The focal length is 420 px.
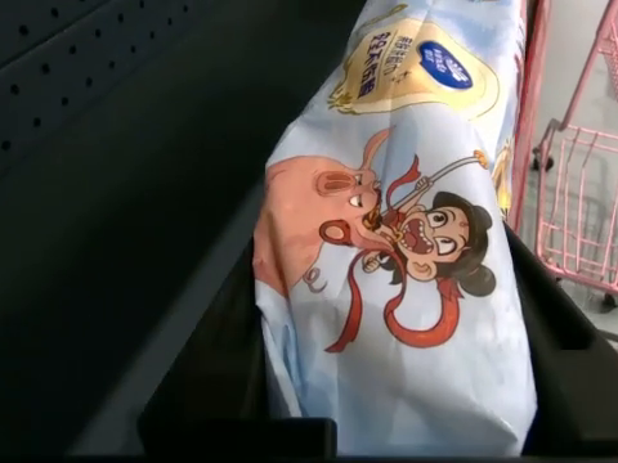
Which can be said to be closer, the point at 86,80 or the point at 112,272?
the point at 112,272

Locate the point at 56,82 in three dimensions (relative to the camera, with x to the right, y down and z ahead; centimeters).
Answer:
(-17.2, -10.2, 31.0)

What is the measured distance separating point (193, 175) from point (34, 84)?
11.9 centimetres

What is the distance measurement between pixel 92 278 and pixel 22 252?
0.047 m

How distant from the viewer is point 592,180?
1524mm

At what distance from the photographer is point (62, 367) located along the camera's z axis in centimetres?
21.1

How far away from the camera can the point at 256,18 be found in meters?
0.413

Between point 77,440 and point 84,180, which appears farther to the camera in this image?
point 84,180

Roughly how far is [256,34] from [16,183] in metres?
0.229

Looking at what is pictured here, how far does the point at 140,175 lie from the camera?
0.957 ft

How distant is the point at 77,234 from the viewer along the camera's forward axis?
0.263m

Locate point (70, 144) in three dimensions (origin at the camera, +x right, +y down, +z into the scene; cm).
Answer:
(-16.2, -5.9, 30.8)

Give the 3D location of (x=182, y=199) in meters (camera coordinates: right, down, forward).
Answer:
(-0.079, -0.020, 0.278)

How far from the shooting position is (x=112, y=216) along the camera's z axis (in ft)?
0.888

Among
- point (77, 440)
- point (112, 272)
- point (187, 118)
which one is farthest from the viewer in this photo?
point (187, 118)

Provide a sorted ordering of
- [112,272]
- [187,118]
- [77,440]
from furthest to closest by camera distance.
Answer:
[187,118], [112,272], [77,440]

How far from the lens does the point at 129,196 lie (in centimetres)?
28.1

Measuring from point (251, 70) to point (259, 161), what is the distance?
107 mm

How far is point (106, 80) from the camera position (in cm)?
34.1

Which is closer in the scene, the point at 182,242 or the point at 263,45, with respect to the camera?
the point at 182,242

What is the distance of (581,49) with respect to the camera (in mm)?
2075

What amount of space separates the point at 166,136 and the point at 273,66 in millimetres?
112

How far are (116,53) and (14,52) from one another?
0.075 metres
